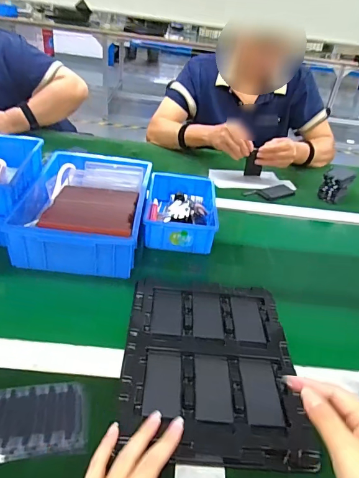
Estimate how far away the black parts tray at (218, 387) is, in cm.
48.9
